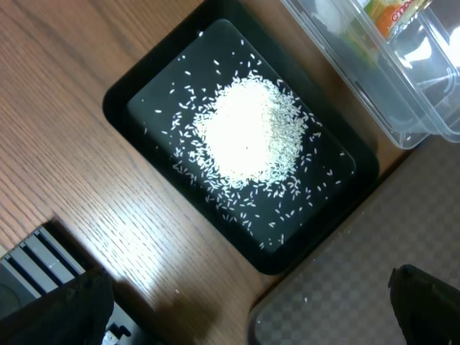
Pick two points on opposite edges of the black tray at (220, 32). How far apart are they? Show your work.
True size: about 30.2 cm
Edges: (157, 45), (334, 228)
Apparent size = sqrt((334 - 157)^2 + (228 - 45)^2) = 255 px
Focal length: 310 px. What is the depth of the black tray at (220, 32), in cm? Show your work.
Distance from the camera = focal length * true size / apparent size = 310 * 30.2 / 255 = 36.7 cm
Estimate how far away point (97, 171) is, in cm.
35.9
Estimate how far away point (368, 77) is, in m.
0.359
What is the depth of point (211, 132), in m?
0.368
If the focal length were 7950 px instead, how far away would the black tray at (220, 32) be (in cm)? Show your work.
Distance from the camera = focal length * true size / apparent size = 7950 * 30.2 / 255 = 941.5 cm
